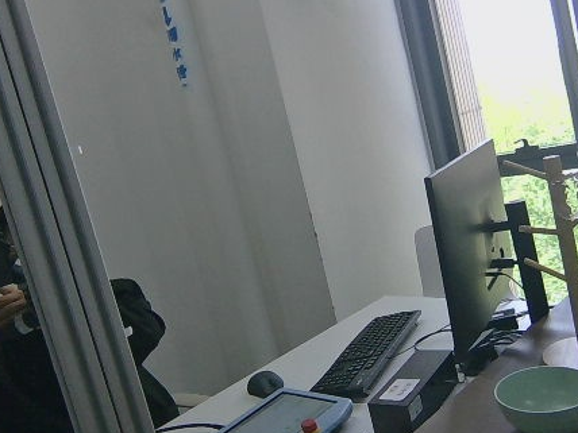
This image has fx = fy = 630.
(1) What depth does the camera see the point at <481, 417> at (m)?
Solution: The camera is separated from the point at <481, 417> by 0.877 metres.
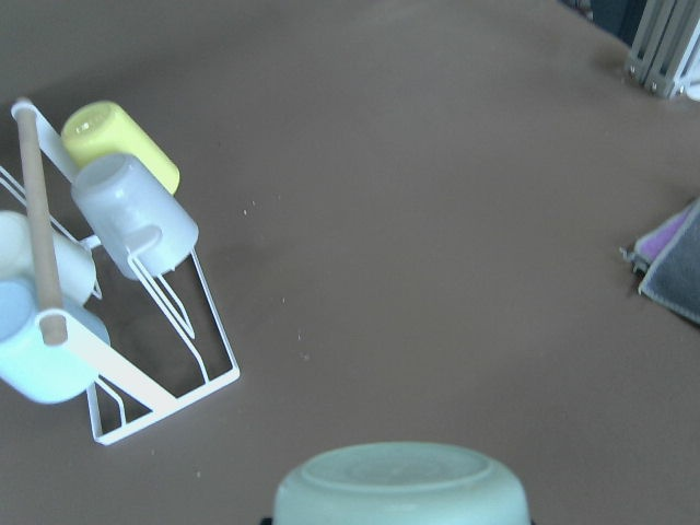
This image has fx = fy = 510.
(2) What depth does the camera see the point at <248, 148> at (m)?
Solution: The camera is separated from the point at <248, 148> by 0.613 metres.
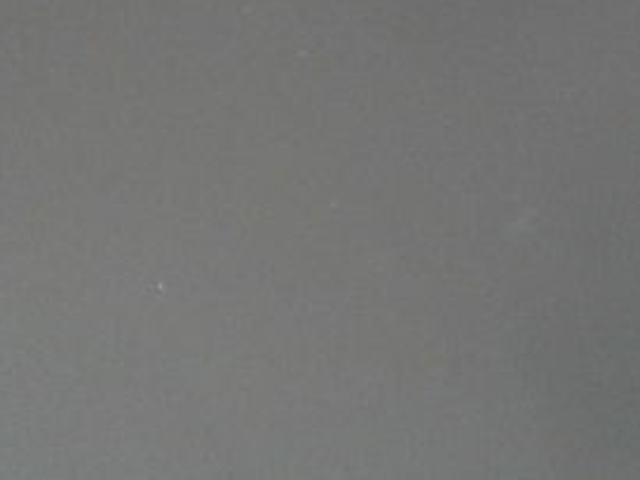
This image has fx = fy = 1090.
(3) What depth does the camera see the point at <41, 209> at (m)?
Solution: The camera is separated from the point at <41, 209> by 0.323 metres.
